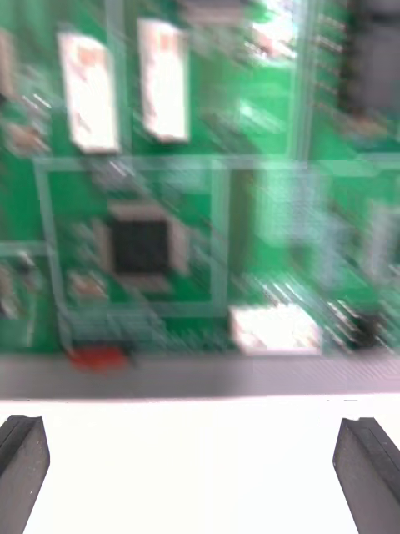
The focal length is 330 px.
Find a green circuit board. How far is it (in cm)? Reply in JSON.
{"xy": [268, 182], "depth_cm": 4.8}
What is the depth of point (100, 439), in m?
0.244
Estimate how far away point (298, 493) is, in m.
0.255
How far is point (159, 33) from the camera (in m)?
0.041
